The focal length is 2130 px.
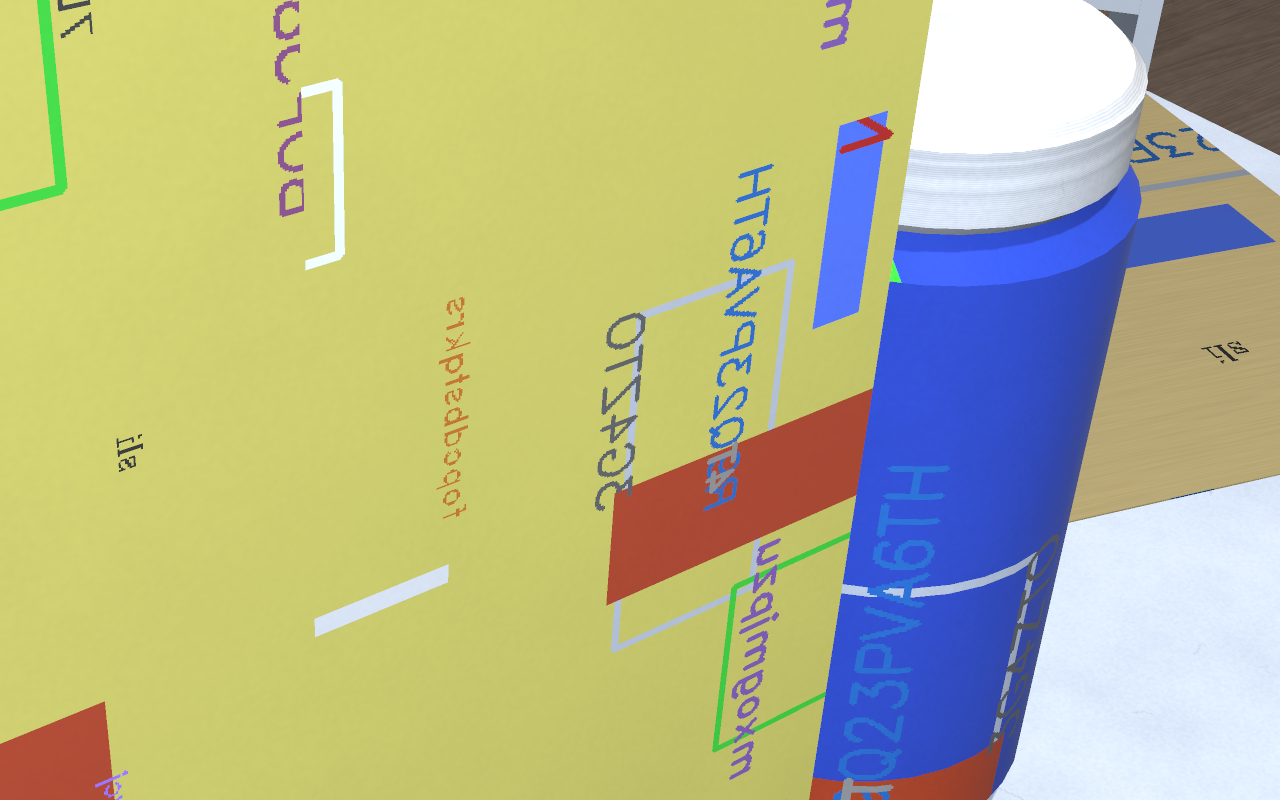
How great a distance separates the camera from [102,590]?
17.9 centimetres

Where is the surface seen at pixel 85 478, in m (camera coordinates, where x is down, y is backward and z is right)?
(0.006, -0.172, -0.045)

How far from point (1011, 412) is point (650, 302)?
0.10 m

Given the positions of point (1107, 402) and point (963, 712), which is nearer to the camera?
point (963, 712)

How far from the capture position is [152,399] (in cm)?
17.2

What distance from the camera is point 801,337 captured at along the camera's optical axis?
221mm

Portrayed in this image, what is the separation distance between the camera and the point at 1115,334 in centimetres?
47.8

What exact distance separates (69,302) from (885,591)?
16.8 centimetres

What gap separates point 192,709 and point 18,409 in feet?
0.13

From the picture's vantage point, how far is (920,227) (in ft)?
0.90

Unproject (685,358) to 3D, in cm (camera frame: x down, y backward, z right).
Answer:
(-0.4, -21.1, 0.4)

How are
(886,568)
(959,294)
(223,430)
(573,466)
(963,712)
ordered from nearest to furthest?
(223,430), (573,466), (959,294), (886,568), (963,712)

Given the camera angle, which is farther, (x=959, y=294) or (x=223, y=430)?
(x=959, y=294)

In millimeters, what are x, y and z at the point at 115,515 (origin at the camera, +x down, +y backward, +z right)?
(9, -175, -43)

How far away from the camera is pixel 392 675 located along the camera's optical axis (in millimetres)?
207

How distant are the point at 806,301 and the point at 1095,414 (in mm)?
245

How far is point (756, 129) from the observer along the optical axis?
20.1cm

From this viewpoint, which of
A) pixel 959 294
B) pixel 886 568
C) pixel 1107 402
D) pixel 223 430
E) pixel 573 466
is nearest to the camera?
pixel 223 430

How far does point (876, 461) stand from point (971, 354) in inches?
0.82

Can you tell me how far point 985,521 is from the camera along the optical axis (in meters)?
0.30

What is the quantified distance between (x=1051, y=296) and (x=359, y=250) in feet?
0.43

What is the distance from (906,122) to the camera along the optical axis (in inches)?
8.44
